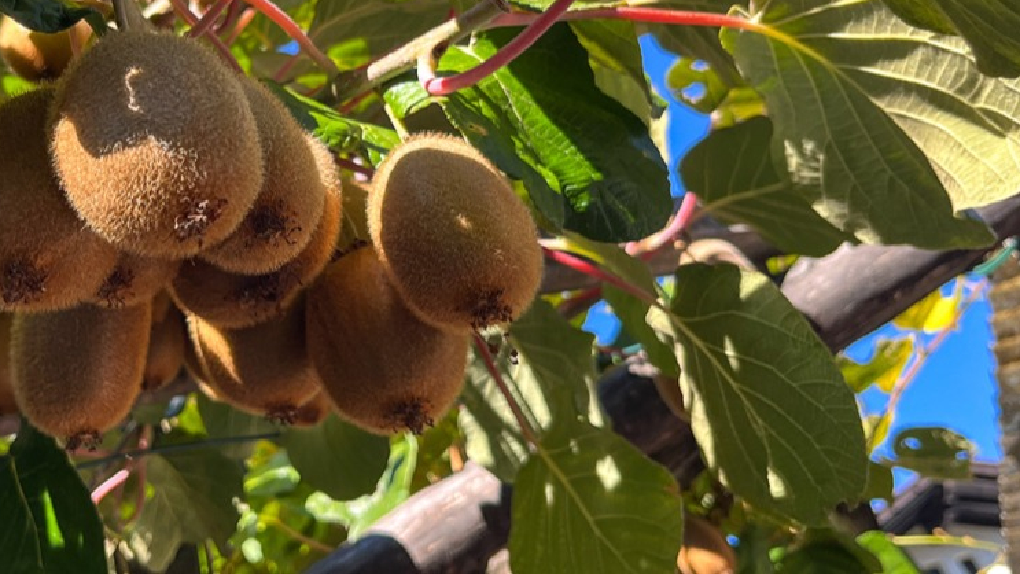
<question>I'd like to know the distance between the large green leaf seen at (887, 111) and the red vine stem seen at (538, 22). A rough figure will do. Tell me briefly.</question>
<answer>Just about 15 centimetres.</answer>
<question>Which one is closer up, the unripe kiwi fruit seen at (155, 146) or the red vine stem seen at (538, 22)? Tell me briefly.</question>
<answer>It's the unripe kiwi fruit.</answer>
<question>Can you measure the unripe kiwi fruit seen at (155, 146) to the cluster of kiwi fruit seen at (216, 251)? A rough figure will do. Tell me briefly.</question>
<answer>Roughly 5 centimetres.</answer>
<question>Give me the range from the camera to the large green leaf seen at (887, 111). A rough figure will do. Tell me briefly.</question>
<answer>Approximately 54 centimetres.</answer>
<question>I'm checking: the cluster of kiwi fruit seen at (216, 251) further than 68 centimetres from the camera?</question>
<answer>No</answer>
